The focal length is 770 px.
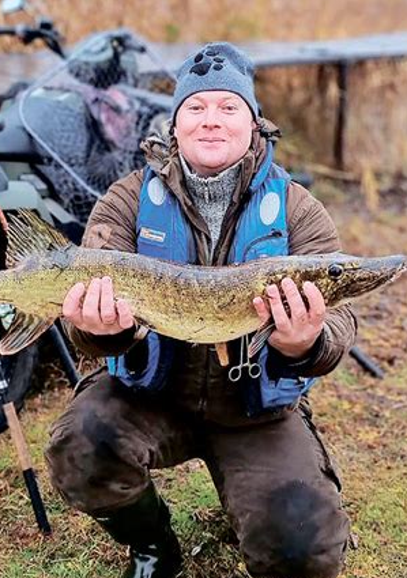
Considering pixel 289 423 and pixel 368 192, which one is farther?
pixel 368 192

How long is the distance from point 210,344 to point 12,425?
86 centimetres

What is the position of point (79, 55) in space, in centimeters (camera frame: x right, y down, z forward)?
(-70, -131, 439)

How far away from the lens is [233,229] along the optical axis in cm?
232

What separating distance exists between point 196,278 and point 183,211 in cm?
34

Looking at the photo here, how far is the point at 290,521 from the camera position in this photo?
2.14 m

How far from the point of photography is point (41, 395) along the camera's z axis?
3.79 metres

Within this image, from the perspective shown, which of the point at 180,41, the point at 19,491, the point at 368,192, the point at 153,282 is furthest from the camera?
the point at 180,41

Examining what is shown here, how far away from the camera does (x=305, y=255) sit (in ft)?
7.00

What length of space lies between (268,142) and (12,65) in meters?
5.96

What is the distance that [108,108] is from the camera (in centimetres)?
429

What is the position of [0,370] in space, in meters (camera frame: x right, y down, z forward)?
(-0.73, 0.29, 2.76)

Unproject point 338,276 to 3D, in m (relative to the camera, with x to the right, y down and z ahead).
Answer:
(0.34, -0.03, 1.93)

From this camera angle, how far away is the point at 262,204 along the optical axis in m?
2.27

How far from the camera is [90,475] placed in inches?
87.9

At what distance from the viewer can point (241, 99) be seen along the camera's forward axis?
2303mm

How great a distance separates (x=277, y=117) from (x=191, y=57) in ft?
24.2

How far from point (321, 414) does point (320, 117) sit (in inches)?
261

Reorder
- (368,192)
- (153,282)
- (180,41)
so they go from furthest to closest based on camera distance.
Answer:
(180,41) → (368,192) → (153,282)

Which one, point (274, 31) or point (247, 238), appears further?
point (274, 31)

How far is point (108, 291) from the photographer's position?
2.01 m

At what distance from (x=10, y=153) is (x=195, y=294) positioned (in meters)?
2.28

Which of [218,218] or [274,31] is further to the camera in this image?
[274,31]
